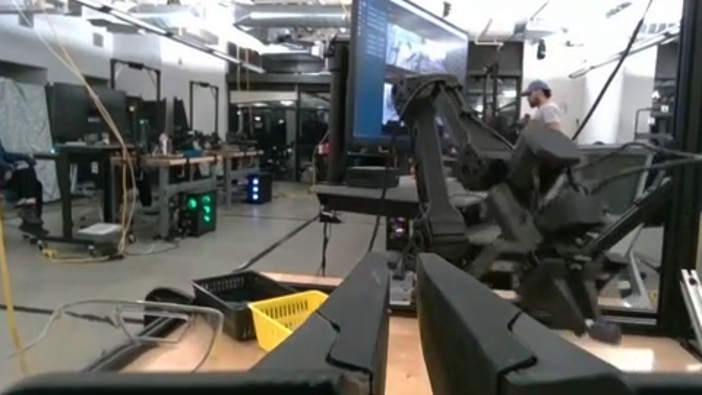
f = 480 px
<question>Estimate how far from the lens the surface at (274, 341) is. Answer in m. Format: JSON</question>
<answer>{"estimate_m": 0.59}</answer>
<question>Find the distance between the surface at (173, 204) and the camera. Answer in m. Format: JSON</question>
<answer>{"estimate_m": 5.15}</answer>
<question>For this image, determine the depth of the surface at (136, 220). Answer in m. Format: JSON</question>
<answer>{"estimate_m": 5.20}</answer>
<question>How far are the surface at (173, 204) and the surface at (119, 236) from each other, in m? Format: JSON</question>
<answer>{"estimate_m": 0.74}</answer>
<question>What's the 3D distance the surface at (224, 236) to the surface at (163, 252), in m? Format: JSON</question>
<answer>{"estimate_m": 0.72}</answer>
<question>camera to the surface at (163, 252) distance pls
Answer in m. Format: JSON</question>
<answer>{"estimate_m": 4.43}</answer>
